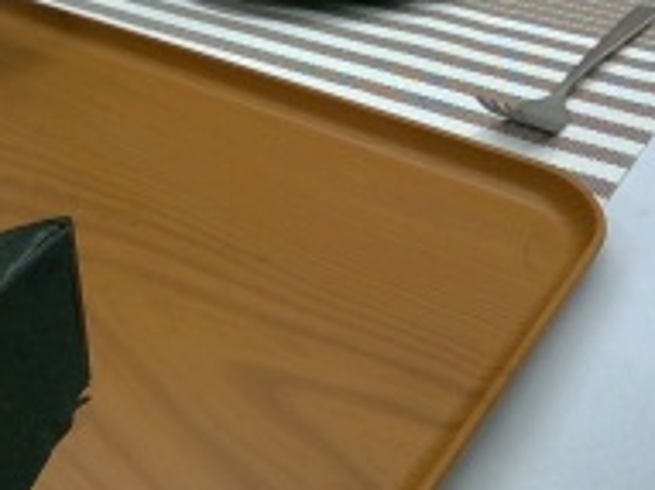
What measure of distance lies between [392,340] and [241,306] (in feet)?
0.147

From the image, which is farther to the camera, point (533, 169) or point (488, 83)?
point (488, 83)

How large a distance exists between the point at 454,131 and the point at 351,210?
70mm

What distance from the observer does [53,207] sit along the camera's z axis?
10.17 inches

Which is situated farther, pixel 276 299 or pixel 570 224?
pixel 570 224

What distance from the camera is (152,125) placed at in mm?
303

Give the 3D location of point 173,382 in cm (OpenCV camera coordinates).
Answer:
(-3.9, 3.5, 19.6)

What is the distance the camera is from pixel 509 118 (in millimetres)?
302

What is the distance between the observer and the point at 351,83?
0.334 m

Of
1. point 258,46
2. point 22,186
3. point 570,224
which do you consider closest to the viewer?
point 570,224

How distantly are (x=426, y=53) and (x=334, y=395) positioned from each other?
0.715ft

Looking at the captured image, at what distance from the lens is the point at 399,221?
248 millimetres

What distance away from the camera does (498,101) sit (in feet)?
1.022

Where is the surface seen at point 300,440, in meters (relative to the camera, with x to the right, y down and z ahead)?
(-0.006, 0.046, 0.181)

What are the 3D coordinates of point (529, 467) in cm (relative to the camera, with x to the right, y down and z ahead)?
(4.8, 5.2, 17.7)

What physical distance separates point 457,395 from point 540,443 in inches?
0.89

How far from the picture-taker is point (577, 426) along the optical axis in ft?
0.610

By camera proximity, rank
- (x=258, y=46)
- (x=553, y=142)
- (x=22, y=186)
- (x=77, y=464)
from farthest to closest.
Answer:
(x=258, y=46)
(x=553, y=142)
(x=22, y=186)
(x=77, y=464)

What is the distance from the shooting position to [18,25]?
0.392 meters

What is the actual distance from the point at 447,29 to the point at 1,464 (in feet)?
1.135

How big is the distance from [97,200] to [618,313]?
175 millimetres

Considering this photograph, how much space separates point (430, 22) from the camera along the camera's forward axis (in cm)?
38.6

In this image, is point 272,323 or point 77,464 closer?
point 77,464
